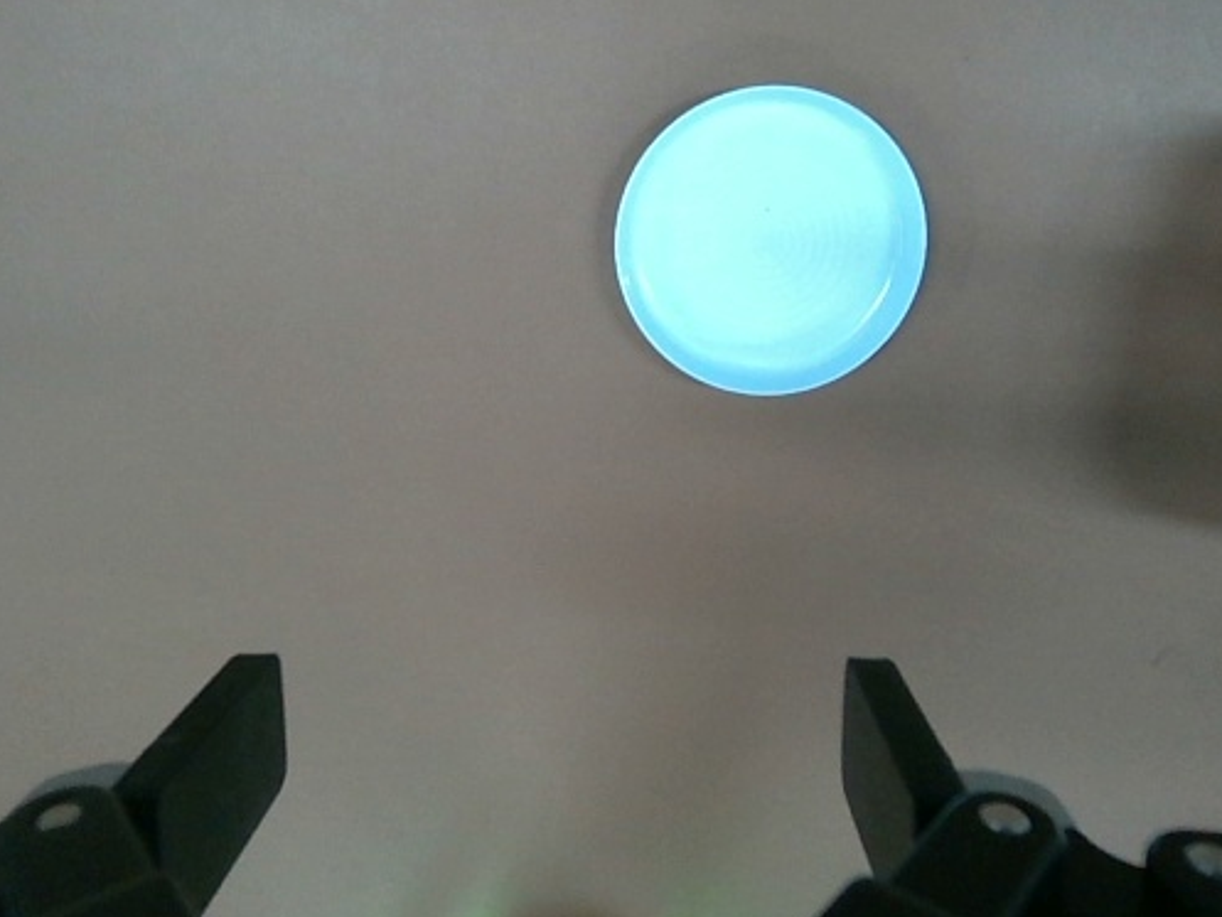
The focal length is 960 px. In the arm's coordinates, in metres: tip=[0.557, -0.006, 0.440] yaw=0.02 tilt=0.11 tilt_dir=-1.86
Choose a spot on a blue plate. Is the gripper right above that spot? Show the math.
Blue plate: pixel (770, 229)
Going straight down, the gripper lands at: (629, 317)
Error right in the image ~ 0.087 m
Error up in the image ~ 0.053 m
Image right, in the arm's axes = (cos(yaw), sin(yaw)) = (cos(0.02), sin(0.02)) = (1.000, 0.020)
Image up, in the arm's axes = (-sin(yaw), cos(yaw)) = (-0.020, 1.000)
Move = error right * image right + error up * image up = 0.087 * (1.000, 0.020) + 0.053 * (-0.020, 1.000) = (0.086, 0.055) m
Goal = tip + move = (0.557, -0.006) + (0.086, 0.055) = (0.643, 0.049) m
Length of the move = sqrt(0.086**2 + 0.055**2) = 0.102 m
Lined up (within 0.02 m)? 0.102 >= 0.02, so no
